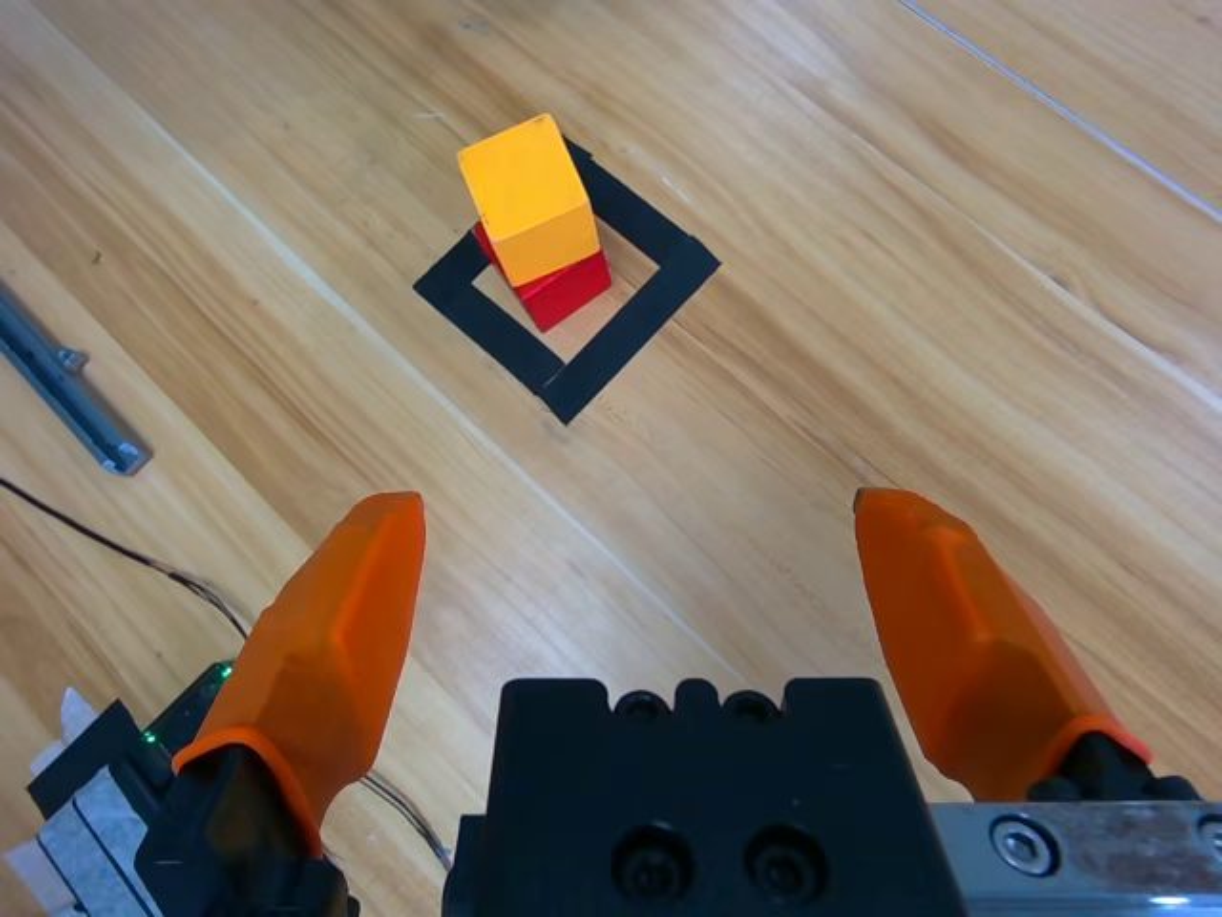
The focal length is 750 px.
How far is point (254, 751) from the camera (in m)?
0.086
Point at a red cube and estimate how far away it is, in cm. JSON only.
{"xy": [558, 295], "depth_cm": 31.9}
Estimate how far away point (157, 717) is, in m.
0.321
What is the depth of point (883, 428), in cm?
32.1
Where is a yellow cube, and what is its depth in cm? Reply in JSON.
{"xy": [527, 191], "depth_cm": 26.9}
